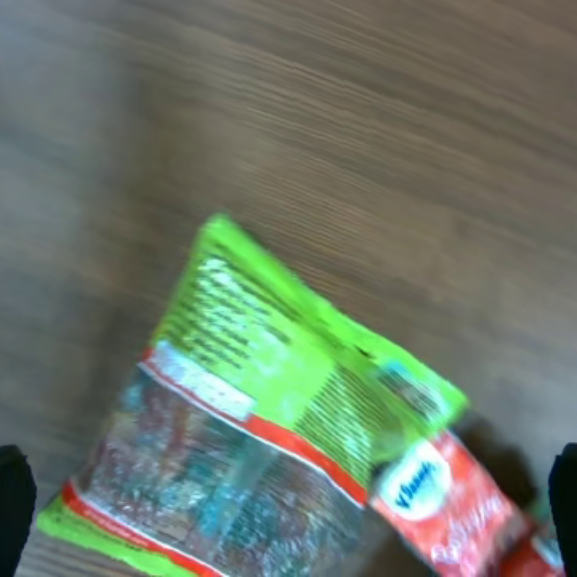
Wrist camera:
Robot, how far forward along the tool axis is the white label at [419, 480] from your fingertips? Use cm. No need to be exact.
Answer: Around 11 cm forward.
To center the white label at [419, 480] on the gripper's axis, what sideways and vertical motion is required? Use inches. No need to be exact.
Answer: The in-plane displacement from the gripper axis to the white label at [419, 480] amounts to 2 in to the right and 4 in down.
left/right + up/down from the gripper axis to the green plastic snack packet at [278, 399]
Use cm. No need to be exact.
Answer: You'd move 1 cm to the left and 7 cm down.
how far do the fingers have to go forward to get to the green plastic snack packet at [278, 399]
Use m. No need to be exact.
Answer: About 0.11 m.
